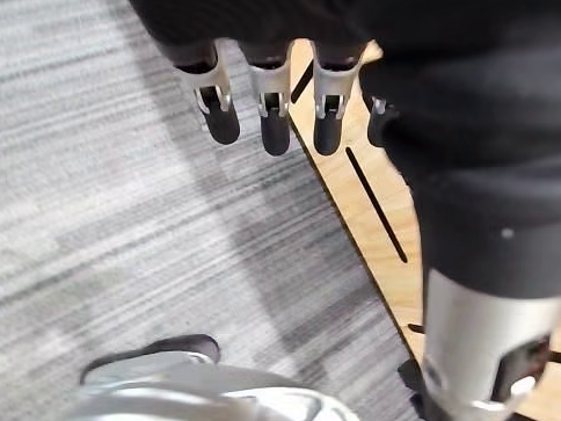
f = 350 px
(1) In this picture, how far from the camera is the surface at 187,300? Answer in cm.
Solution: 63.4 centimetres
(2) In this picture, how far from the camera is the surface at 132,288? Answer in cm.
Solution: 62.0 centimetres
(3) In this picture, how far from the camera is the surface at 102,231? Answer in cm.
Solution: 63.3 centimetres
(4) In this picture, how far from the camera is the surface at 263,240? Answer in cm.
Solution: 69.3 centimetres
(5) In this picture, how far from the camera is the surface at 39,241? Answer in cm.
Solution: 61.0 centimetres
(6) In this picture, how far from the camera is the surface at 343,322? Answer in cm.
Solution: 69.1 centimetres
